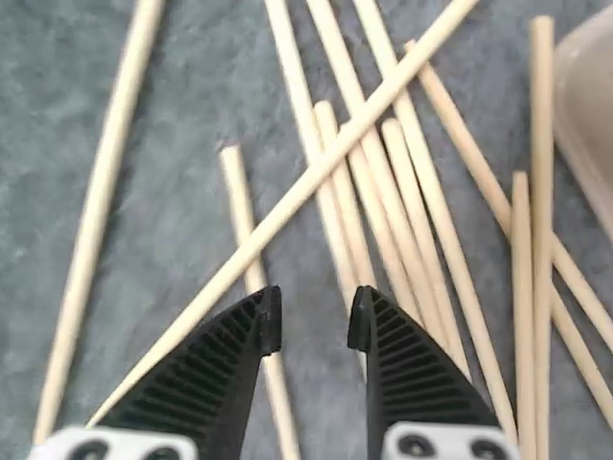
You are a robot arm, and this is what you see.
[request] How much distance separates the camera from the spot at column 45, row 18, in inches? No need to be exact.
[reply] 5 inches
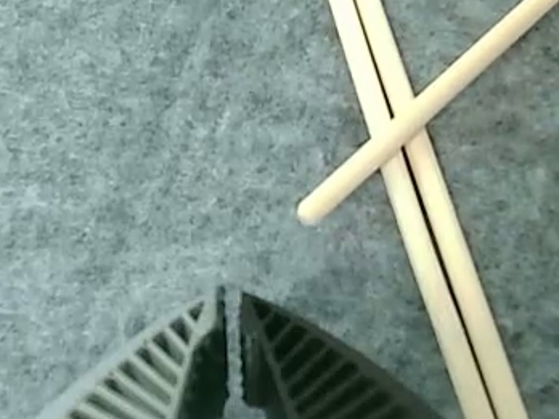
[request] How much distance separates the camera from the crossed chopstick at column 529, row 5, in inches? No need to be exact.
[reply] 7 inches
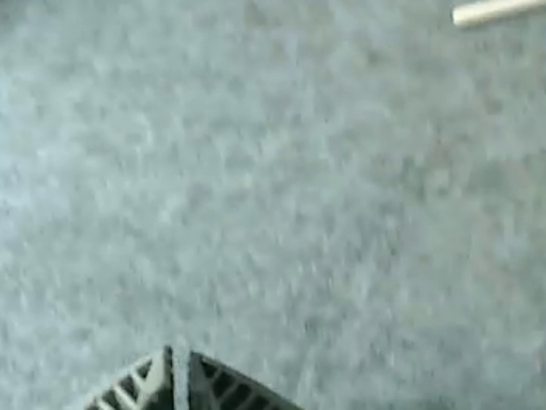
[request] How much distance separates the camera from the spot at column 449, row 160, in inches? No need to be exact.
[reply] 10 inches
